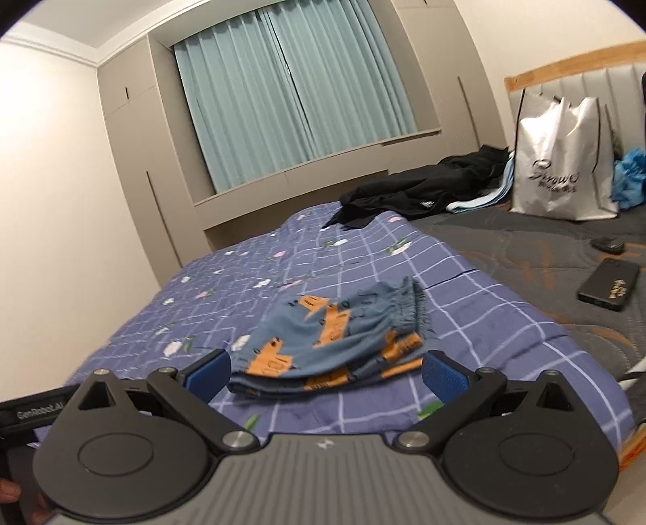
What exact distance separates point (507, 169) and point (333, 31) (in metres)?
2.09

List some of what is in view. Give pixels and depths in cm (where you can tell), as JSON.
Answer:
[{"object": "bare grey mattress", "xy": [544, 242], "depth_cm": 49.5}, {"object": "pants", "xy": [335, 334]}]

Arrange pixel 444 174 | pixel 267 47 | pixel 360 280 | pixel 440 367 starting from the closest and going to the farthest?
pixel 440 367, pixel 360 280, pixel 444 174, pixel 267 47

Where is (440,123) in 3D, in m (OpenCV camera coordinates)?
(0.802, -1.120, 1.798)

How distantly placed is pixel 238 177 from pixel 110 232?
1.14 meters

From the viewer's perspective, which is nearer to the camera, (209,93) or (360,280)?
(360,280)

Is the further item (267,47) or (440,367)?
(267,47)

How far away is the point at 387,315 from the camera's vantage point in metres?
0.31

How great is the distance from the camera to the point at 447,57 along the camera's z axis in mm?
1606

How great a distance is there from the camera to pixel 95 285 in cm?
144.5

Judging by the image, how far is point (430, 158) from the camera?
189.0 cm

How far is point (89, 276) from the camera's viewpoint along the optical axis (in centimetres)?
140.1

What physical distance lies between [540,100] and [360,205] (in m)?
0.68

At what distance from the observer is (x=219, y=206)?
6.455 ft

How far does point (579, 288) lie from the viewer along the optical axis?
305mm

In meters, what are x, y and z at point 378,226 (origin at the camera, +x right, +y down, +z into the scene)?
(0.147, -0.156, 0.826)

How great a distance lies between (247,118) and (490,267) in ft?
7.67

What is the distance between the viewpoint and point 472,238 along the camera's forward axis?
0.66m
